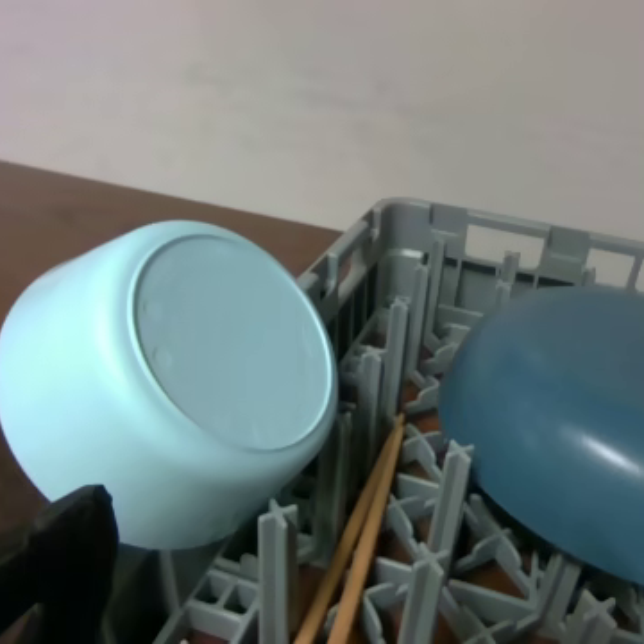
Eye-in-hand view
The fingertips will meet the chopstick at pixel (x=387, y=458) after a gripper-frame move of 1.1 cm left, 13.3 cm down and 18.9 cm forward.
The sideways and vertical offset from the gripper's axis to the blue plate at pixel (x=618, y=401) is 8.7 cm right and 5.8 cm down.
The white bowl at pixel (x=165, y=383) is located 10.2 cm from the end effector's fingertips.
